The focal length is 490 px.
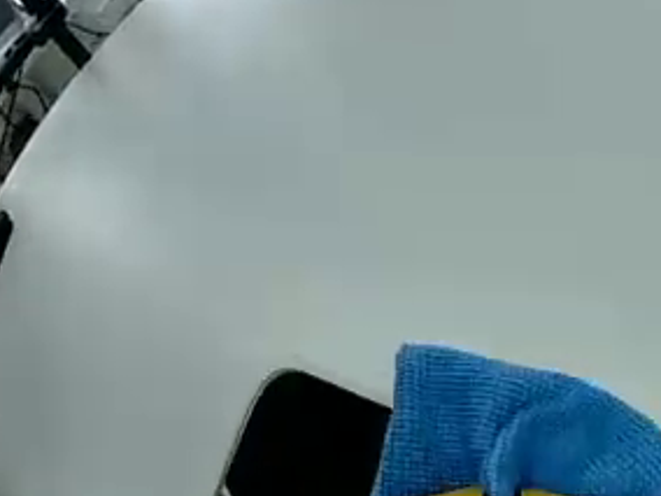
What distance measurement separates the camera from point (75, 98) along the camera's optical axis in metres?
0.558

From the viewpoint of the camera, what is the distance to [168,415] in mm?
204

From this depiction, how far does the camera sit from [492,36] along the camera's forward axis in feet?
0.744

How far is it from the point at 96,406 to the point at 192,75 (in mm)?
256

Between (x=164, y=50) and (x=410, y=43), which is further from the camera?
(x=164, y=50)

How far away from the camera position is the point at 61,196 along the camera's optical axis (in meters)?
0.400

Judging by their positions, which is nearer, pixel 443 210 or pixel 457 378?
pixel 457 378

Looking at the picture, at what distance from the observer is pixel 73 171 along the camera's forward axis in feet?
1.359

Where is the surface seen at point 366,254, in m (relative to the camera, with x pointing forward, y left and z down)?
(0.191, -0.014, 0.003)

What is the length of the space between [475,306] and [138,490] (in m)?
0.172

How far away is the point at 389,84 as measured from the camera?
24.1 centimetres

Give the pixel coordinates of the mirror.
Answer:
(299,476)

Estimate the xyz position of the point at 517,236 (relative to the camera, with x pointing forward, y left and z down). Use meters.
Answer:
(0.162, -0.065, -0.004)

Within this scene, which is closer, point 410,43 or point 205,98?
point 410,43

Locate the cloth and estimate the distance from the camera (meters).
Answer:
(531,441), 0.099 meters

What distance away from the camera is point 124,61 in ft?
1.690

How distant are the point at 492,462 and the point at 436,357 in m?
0.031

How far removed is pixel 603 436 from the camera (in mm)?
94

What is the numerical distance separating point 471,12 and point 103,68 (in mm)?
497

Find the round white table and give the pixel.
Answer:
[636,103]
